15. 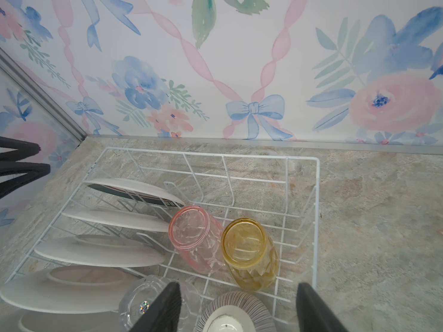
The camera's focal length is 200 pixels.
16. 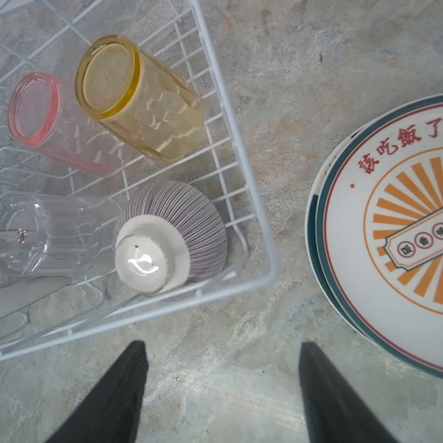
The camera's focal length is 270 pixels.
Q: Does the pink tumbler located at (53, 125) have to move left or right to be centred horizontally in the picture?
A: right
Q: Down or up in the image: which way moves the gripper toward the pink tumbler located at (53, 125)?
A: up
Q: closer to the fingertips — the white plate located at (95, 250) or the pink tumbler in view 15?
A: pink tumbler
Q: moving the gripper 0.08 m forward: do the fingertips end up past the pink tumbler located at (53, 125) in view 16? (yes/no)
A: no
